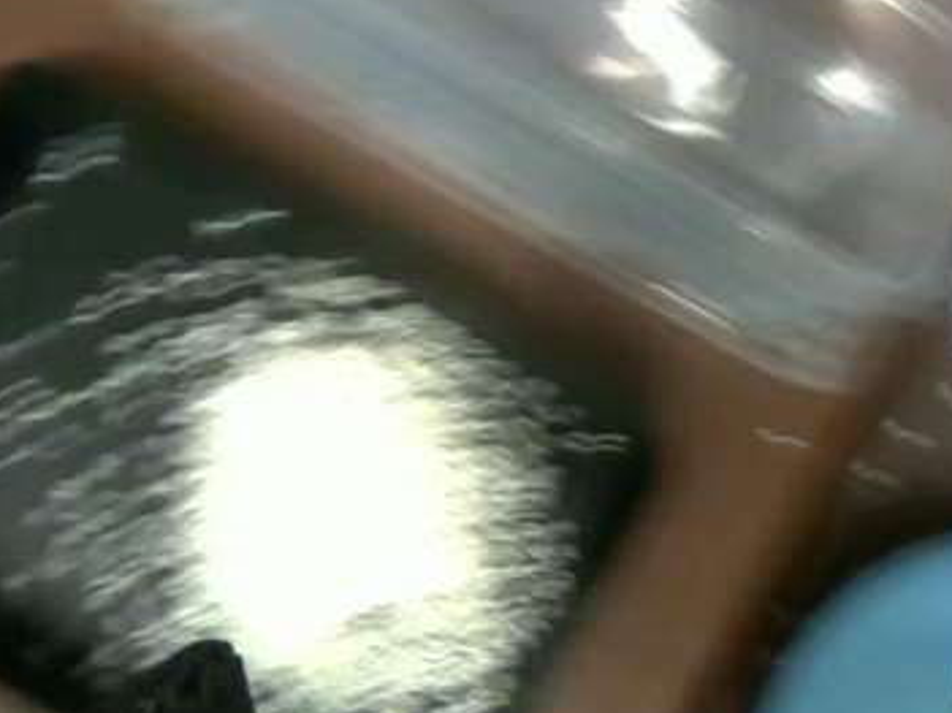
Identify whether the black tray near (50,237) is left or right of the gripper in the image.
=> left
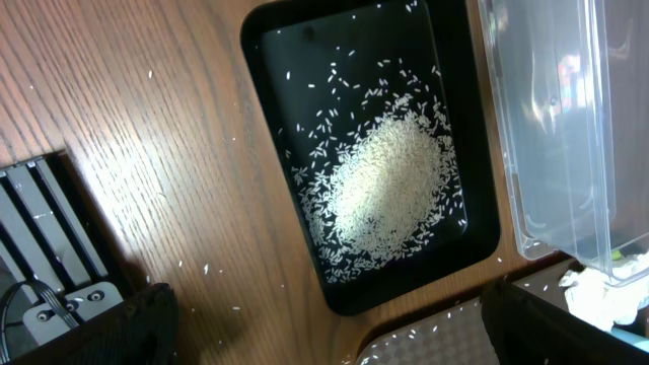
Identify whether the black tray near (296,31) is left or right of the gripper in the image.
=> left
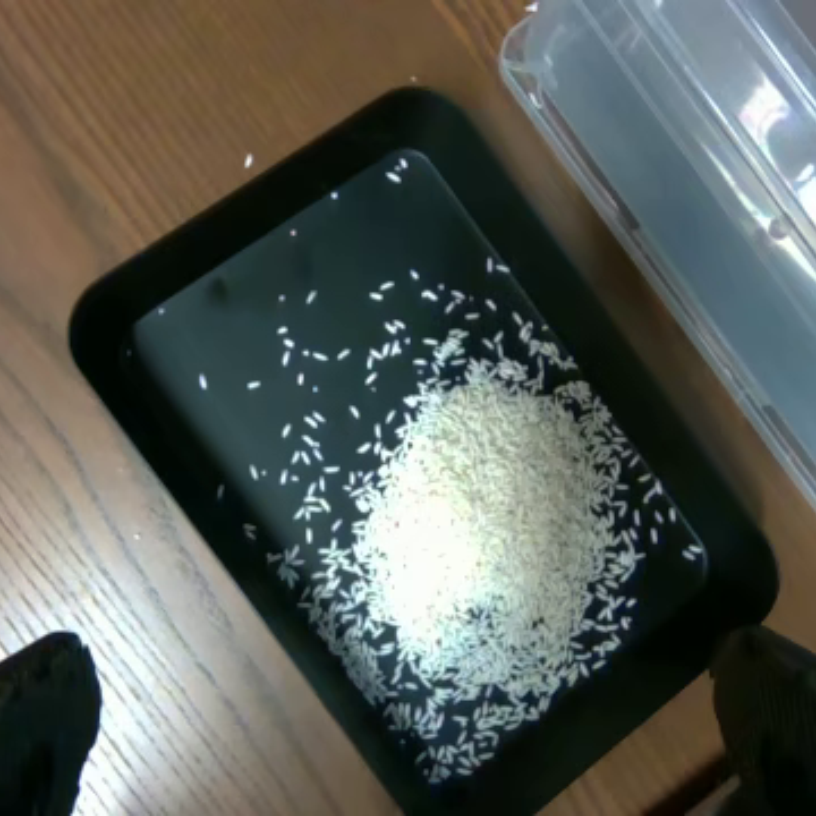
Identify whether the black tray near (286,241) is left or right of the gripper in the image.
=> left
